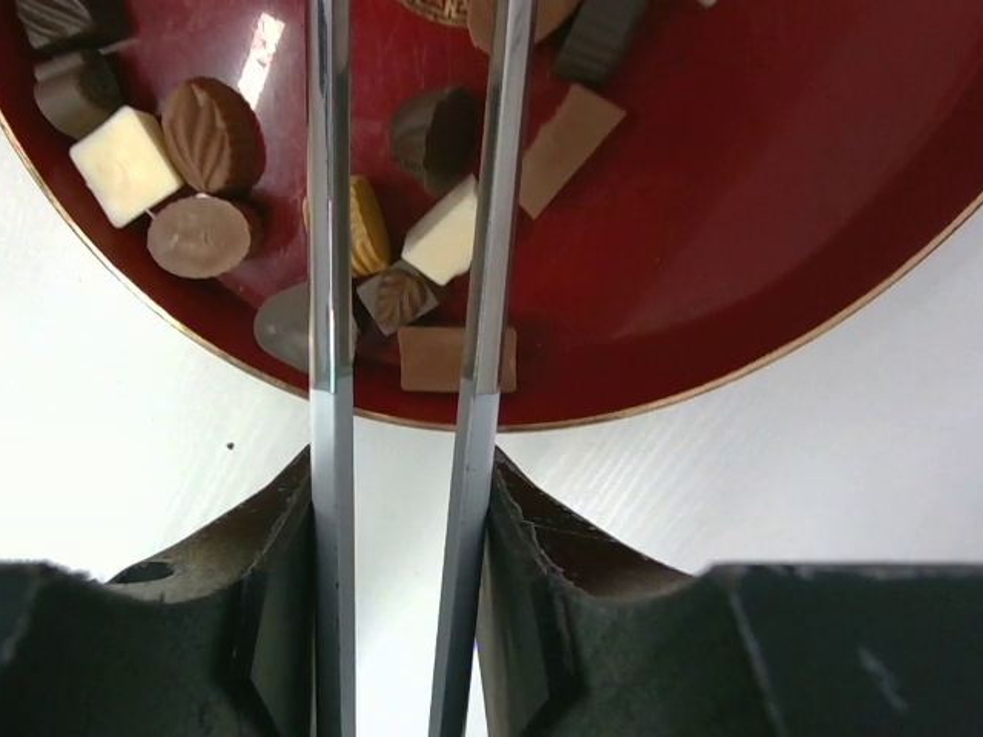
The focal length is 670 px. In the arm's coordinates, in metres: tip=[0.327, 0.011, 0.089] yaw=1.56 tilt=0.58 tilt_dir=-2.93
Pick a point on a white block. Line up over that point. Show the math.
White block: pixel (120, 154)
Spot straight below the gripper: (431, 361)
Error right in the image ~ -0.096 m
Error up in the image ~ 0.062 m
Image right, in the arm's axes = (cos(yaw), sin(yaw)) = (cos(1.56), sin(1.56)) = (0.011, 1.000)
Image up, in the arm's axes = (-sin(yaw), cos(yaw)) = (-1.000, 0.011)
Move = error right * image right + error up * image up = -0.096 * (0.011, 1.000) + 0.062 * (-1.000, 0.011) = (-0.063, -0.095) m
Goal = tip + move = (0.327, 0.011) + (-0.063, -0.095) = (0.264, -0.084) m
Distance to move = sqrt((-0.063)**2 + (-0.095)**2) = 0.114 m
Lined up already (within 0.02 m)? 0.114 >= 0.02, so no
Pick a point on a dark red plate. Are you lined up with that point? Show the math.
Dark red plate: pixel (839, 115)
Spot straight below the gripper: (431, 361)
Error right in the image ~ 0.110 m
Error up in the image ~ 0.073 m
Image right, in the arm's axes = (cos(yaw), sin(yaw)) = (cos(1.56), sin(1.56)) = (0.011, 1.000)
Image up, in the arm's axes = (-sin(yaw), cos(yaw)) = (-1.000, 0.011)
Move = error right * image right + error up * image up = 0.110 * (0.011, 1.000) + 0.073 * (-1.000, 0.011) = (-0.072, 0.111) m
Goal = tip + move = (0.327, 0.011) + (-0.072, 0.111) = (0.255, 0.122) m
Distance to move = sqrt((-0.072)**2 + 0.111**2) = 0.132 m
Lined up (within 0.02 m)? 0.132 >= 0.02, so no
